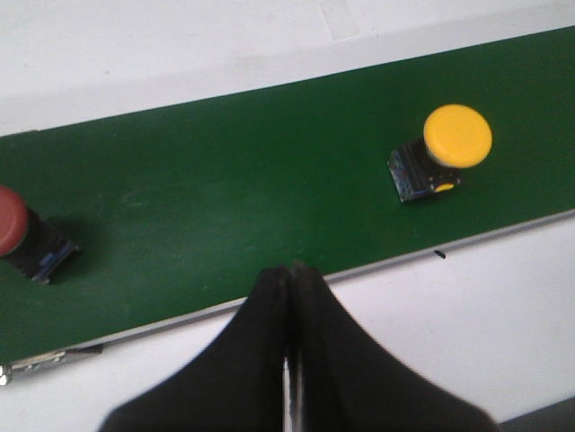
| the spot at pixel <358, 303> camera depth (inches) | 13.9 |
| d(the spot at pixel <125, 366>, the spot at pixel <358, 303>) (inches) | 7.1 |
| estimated depth of the spot at pixel <410, 129> (inches) | 12.9 |
